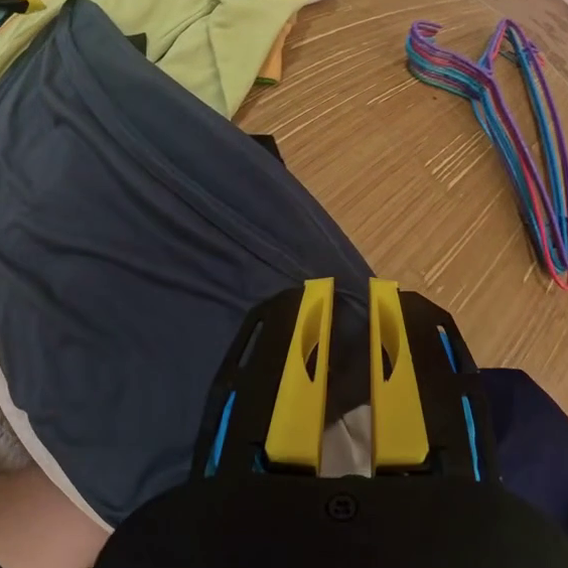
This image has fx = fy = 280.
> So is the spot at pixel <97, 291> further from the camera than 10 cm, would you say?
Yep.
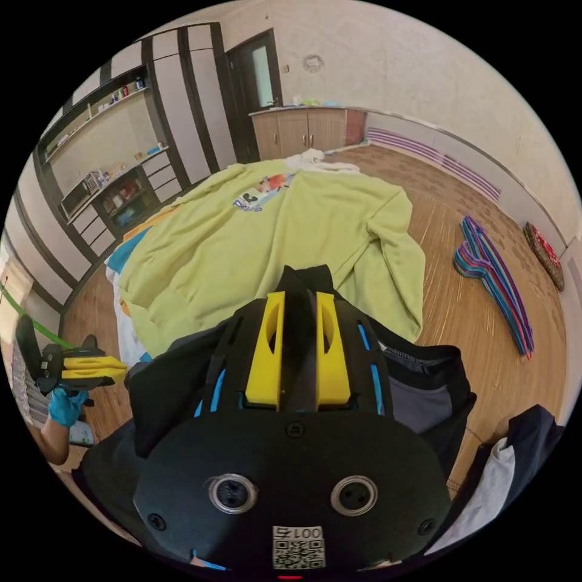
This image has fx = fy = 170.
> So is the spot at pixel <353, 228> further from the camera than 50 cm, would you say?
Nope.
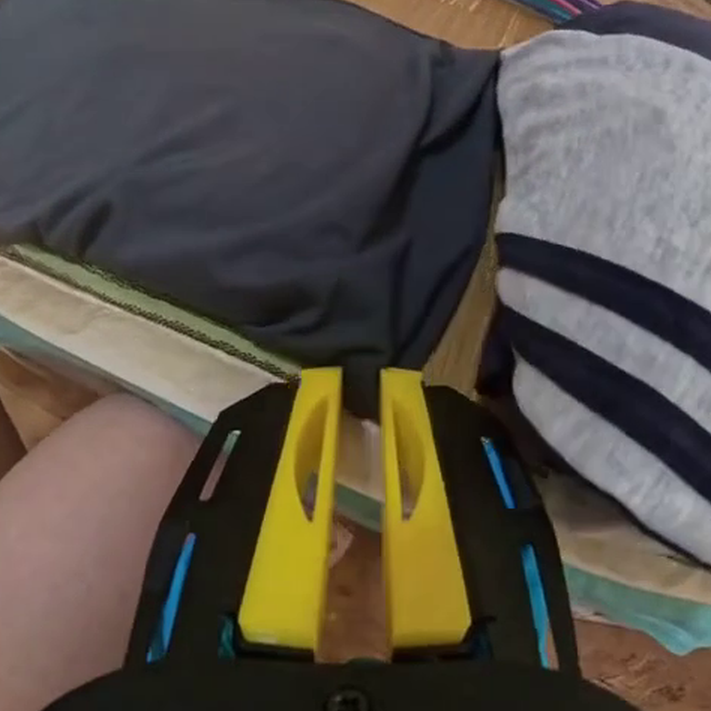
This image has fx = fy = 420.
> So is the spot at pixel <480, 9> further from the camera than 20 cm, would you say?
Yep.
